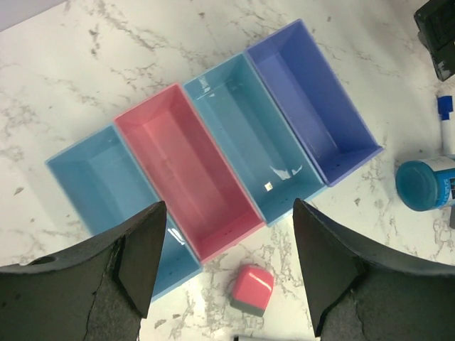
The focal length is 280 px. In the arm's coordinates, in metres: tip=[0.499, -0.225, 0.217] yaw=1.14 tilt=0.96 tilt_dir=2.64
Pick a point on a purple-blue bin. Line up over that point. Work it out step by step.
Purple-blue bin: at (332, 133)
Where the gripper would land: (214, 198)
Gap right in the picture ≈ 0.152 m
Gap up in the picture ≈ 0.083 m
Picture right, in the arm's axes = (cos(yaw), sin(yaw)) = (cos(1.14), sin(1.14)) = (0.418, 0.909)
Picture up, in the arm's axes = (-sin(yaw), cos(yaw)) = (-0.909, 0.418)
Move = gap right * picture right + gap up * picture up = 0.152 * (0.418, 0.909) + 0.083 * (-0.909, 0.418) = (-0.012, 0.173) m
Target = tip + move = (0.499, -0.225) + (-0.012, 0.173) = (0.487, -0.052) m
Distance to move = sqrt((-0.012)^2 + 0.173^2) = 0.173 m
Already lined up (within 0.02 m)? 0.173 >= 0.02, so no
